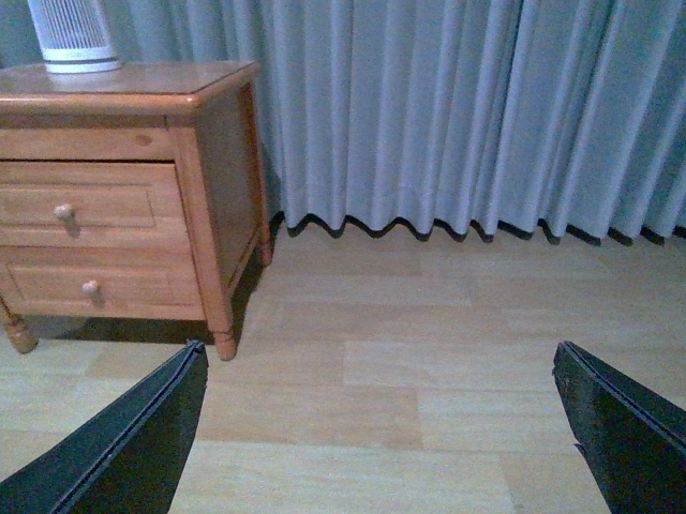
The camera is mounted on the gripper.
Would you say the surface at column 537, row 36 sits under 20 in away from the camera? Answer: no
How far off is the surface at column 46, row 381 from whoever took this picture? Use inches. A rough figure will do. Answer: About 31 in.
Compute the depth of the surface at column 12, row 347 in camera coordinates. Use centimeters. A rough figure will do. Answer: 86 cm from the camera.
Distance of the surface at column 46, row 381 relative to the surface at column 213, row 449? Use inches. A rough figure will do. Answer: I get 15 in.
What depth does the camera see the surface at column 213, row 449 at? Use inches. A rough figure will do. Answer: Maybe 26 in.
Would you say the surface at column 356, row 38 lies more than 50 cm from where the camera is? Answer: yes
